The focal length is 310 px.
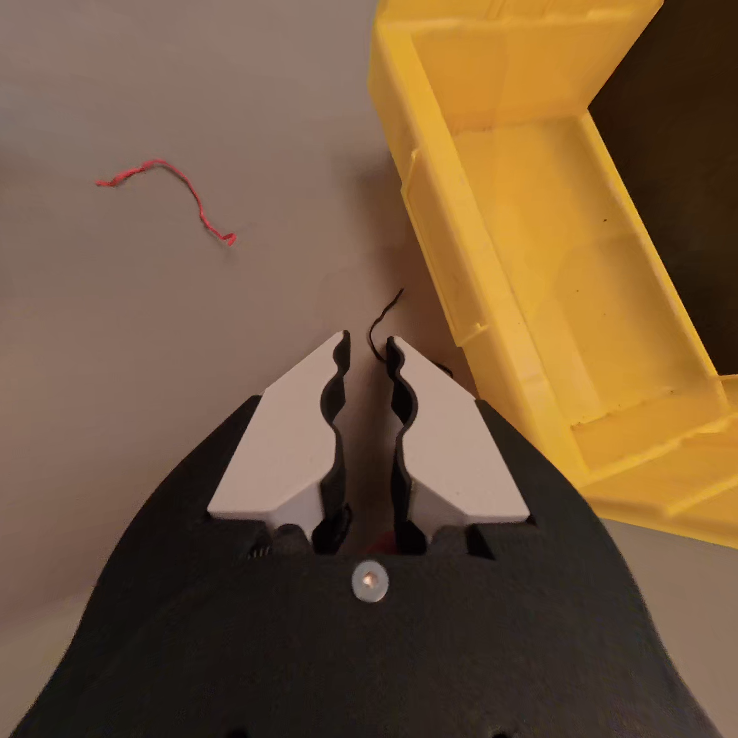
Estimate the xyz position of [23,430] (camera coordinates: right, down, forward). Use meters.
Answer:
(-0.142, 0.025, 0.127)

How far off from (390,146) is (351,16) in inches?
5.23

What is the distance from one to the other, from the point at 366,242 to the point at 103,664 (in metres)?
0.170

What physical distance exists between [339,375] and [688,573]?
0.653 feet

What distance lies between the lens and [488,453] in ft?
0.252

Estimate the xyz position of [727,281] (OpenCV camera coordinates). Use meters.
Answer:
(0.183, -0.045, 0.158)

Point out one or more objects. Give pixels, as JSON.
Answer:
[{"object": "red thread", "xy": [189, 185]}, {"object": "thin black thread", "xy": [381, 315]}]

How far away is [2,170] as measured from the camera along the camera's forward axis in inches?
5.85

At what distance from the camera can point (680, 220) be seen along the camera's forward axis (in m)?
0.170

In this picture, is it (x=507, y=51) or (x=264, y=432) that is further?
(x=507, y=51)

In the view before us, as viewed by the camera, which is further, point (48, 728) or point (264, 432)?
point (264, 432)

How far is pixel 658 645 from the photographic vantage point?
4.6cm

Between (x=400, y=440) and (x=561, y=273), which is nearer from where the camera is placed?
(x=400, y=440)

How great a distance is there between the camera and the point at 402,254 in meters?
0.169

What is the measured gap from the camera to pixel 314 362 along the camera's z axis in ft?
0.364

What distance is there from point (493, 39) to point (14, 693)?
33.0 centimetres

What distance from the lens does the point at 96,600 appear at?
51 mm

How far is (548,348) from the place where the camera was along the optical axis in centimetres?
16.8
